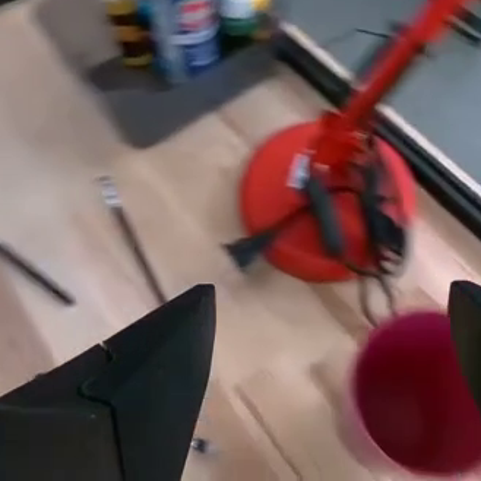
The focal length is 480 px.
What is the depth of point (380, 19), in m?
1.81
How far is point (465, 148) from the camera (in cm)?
151.9
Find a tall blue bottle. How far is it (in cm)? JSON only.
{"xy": [184, 18], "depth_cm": 38.2}
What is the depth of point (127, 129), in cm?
44.1
